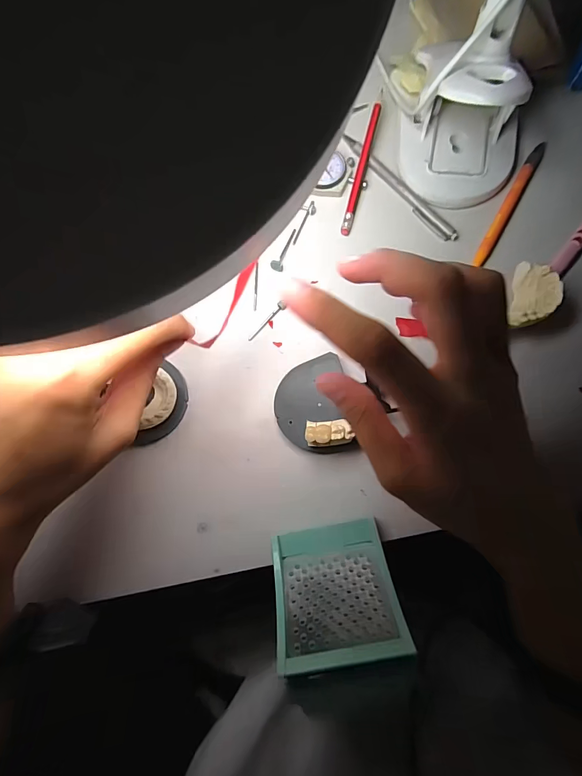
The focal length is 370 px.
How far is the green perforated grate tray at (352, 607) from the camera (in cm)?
23.6
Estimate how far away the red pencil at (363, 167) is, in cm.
31.9
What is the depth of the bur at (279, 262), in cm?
31.5
